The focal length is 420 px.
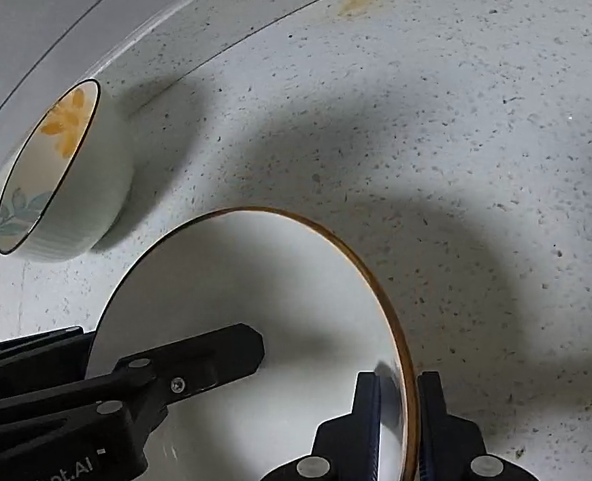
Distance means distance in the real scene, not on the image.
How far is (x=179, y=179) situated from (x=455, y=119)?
136 mm

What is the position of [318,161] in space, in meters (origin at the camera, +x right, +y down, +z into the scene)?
(0.009, -0.033, 0.172)

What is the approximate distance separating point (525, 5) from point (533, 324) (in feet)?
0.520

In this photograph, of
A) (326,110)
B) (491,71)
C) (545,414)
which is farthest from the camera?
(326,110)

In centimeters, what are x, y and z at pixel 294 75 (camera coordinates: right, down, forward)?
(-0.4, -8.4, 20.2)

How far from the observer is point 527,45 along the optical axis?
151 millimetres

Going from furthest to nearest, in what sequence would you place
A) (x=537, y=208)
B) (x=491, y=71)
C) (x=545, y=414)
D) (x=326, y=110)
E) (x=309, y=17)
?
(x=309, y=17)
(x=326, y=110)
(x=491, y=71)
(x=537, y=208)
(x=545, y=414)

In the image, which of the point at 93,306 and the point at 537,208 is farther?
the point at 93,306

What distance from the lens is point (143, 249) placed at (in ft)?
0.663

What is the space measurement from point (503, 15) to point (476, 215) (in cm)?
11.3

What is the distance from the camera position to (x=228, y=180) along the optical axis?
19.2cm

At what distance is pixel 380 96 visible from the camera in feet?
0.565

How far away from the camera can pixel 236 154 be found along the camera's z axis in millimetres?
196

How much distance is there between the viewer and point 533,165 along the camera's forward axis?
130mm

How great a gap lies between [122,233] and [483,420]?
194 mm

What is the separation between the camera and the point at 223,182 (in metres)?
0.192

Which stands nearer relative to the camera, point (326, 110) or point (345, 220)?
point (345, 220)

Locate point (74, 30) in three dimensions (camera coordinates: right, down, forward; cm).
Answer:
(-14.7, -13.2, 21.3)

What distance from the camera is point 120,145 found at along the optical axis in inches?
7.73

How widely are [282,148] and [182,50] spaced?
0.116m

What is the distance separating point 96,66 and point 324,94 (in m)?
0.158

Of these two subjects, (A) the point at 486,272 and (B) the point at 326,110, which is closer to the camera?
(A) the point at 486,272

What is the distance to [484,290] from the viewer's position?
0.123 m
